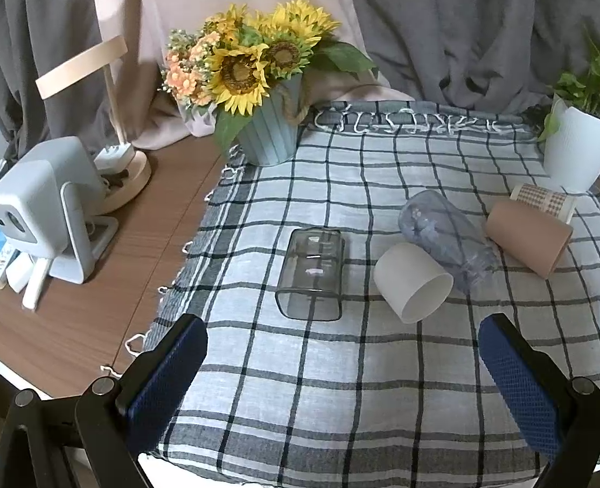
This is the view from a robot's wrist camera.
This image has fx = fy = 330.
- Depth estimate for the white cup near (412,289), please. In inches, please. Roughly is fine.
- approx. 12 in
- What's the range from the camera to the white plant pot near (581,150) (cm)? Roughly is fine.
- approx. 37 cm
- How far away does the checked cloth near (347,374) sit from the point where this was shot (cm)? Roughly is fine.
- approx. 31 cm
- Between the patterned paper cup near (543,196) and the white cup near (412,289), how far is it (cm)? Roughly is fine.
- approx. 25 cm
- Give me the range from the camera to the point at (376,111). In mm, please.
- approx. 604 mm
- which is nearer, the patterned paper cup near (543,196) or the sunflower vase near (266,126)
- the patterned paper cup
